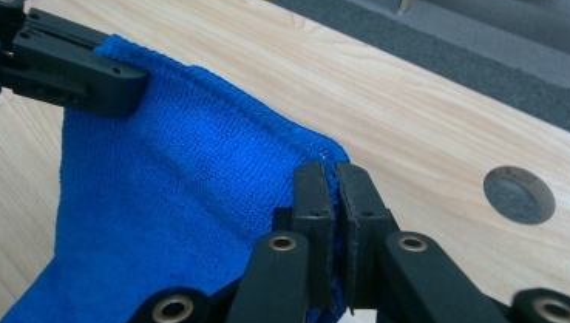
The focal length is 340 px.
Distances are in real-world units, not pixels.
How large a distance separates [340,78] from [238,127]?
0.725 feet

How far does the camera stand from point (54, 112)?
30.8 centimetres

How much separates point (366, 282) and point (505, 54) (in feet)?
4.67

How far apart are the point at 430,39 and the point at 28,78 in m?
1.38

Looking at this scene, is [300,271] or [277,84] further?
[277,84]

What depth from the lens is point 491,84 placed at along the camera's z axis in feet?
3.61

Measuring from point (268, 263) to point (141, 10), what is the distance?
0.42 m

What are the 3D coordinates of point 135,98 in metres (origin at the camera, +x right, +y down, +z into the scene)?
(-0.058, -0.024, 0.132)

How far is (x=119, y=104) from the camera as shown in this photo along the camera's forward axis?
0.424 feet

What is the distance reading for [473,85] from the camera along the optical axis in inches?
43.38

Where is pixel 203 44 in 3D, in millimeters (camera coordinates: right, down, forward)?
(-85, -122, 355)

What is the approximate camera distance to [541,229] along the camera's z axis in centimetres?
22.3

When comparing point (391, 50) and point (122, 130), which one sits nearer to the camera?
point (122, 130)

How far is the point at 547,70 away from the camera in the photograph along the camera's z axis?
1.13 metres

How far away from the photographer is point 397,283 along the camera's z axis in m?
0.06

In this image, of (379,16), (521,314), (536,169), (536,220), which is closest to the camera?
(521,314)

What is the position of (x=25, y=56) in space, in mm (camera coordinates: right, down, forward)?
(-82, -33, 110)

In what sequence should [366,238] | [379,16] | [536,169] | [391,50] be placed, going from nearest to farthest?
[366,238] < [536,169] < [391,50] < [379,16]

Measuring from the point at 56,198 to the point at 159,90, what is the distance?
181mm

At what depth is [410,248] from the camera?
0.212 feet

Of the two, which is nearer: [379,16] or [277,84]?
[277,84]

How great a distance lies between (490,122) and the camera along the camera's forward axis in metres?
0.28

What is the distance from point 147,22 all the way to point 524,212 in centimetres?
40.5
